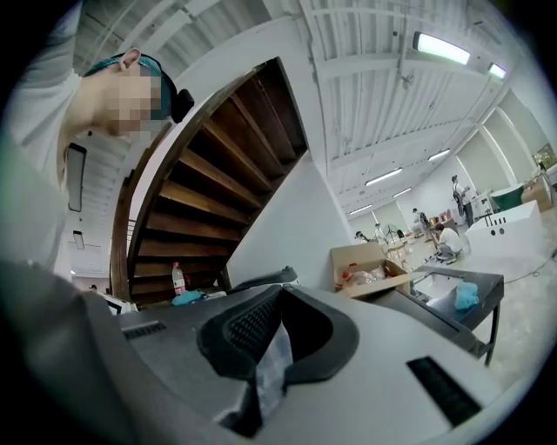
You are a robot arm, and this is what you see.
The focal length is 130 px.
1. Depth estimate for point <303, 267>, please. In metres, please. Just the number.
1.543
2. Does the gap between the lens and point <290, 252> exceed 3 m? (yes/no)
No.
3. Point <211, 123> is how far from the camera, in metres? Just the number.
0.746
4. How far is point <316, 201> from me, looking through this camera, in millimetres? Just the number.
1655
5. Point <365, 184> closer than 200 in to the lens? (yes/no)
Yes.
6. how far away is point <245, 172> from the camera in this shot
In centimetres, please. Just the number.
126.3
